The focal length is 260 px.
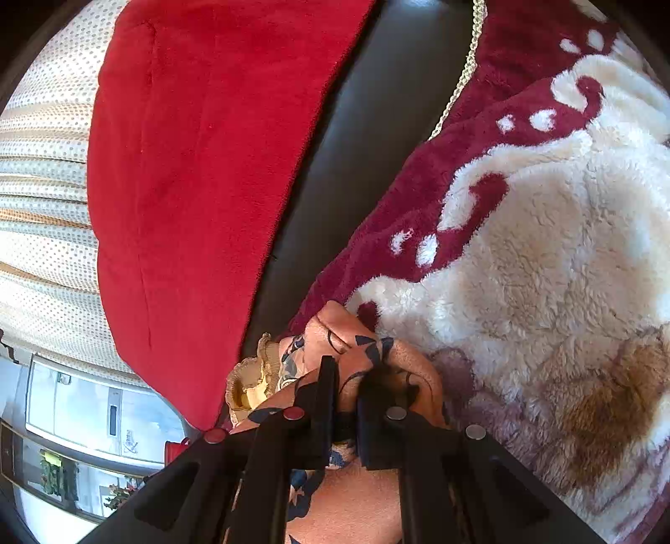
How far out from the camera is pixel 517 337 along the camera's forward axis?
7.5cm

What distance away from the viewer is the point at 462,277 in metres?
0.103

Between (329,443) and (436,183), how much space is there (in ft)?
0.457

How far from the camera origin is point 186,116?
194 mm

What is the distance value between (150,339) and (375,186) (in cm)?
62.1

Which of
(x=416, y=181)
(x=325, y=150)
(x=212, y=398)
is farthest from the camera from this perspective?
(x=212, y=398)

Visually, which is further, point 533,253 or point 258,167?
point 258,167

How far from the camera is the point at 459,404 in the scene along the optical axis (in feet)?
0.291

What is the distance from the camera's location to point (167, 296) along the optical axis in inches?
14.62

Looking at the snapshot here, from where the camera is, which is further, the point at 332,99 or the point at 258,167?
the point at 258,167

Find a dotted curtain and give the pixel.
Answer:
(42, 209)

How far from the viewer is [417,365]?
97 millimetres

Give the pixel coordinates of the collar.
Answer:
(251,384)

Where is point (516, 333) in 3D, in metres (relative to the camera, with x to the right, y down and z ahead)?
(0.064, 0.014, 0.076)

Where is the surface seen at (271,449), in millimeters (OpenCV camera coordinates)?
(-20, 45, 62)

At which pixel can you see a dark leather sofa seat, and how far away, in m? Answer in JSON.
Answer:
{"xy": [356, 167], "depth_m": 0.186}

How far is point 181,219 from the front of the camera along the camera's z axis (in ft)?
0.893

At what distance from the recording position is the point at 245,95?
0.171m

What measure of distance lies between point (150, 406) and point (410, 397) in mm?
1671

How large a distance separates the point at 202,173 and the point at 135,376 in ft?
5.035
